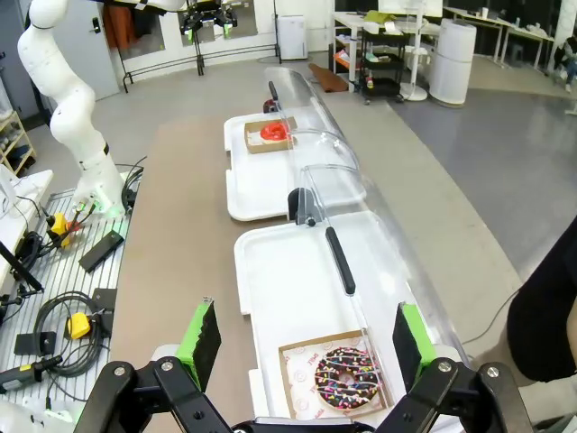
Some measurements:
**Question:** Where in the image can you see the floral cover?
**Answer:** I can't tell, because I don't see any floral cover.

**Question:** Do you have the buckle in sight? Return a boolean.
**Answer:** False

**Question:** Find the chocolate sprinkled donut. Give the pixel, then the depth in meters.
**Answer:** (350, 373), 0.4m

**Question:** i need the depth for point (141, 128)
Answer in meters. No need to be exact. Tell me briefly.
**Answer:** In this image, the depth of point (141, 128) is roughly 2.8m.

